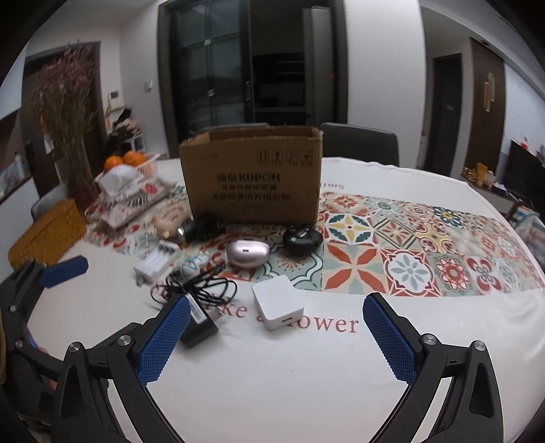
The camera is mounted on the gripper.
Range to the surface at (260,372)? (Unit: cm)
Depth: 17.3 cm.

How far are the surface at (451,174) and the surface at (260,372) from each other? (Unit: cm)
It comes to 323.4 cm.

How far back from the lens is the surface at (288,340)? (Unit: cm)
Roughly 20.2 cm from the viewpoint.

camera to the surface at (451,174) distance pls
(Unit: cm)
About 205.4 cm.

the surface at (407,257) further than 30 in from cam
no

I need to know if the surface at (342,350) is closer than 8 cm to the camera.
no

